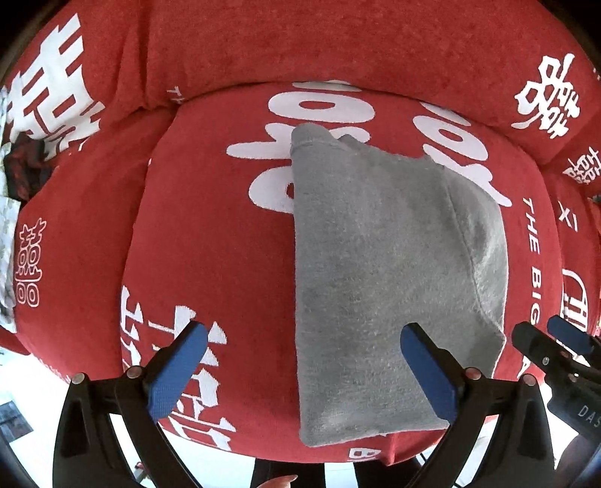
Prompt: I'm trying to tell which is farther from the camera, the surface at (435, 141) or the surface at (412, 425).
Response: The surface at (435, 141).

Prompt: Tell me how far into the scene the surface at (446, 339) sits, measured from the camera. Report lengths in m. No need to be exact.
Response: 0.16m.

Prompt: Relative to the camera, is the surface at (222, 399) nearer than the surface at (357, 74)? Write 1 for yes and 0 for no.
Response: 1

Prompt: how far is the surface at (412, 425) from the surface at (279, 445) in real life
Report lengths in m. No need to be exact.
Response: 0.15m.

